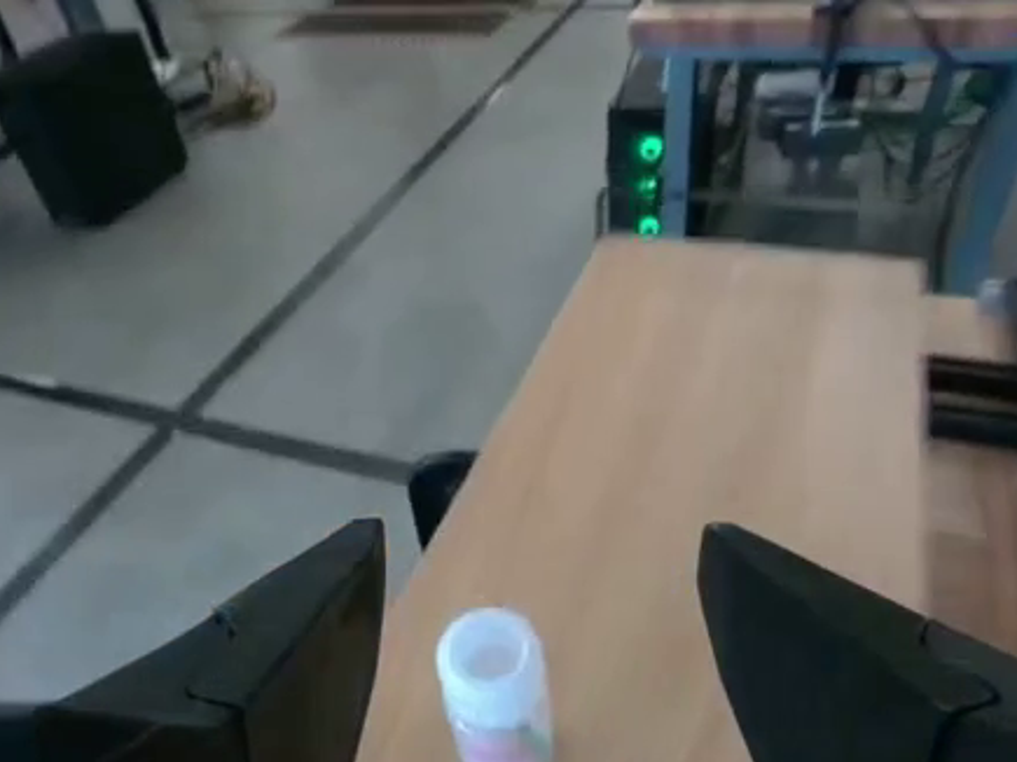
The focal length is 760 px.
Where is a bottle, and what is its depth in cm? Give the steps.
Location: (492, 664)
Opposite edges: (445, 705), (547, 691)
Apparent size = sqrt((547 - 445)**2 + (705 - 691)**2) = 103 px
Real size ~ 3.2 cm
Depth = focal length * real size / apparent size = 760 * 3.2 / 103 = 23.6 cm
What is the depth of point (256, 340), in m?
2.29
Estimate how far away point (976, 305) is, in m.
0.63
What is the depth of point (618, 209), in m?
2.10
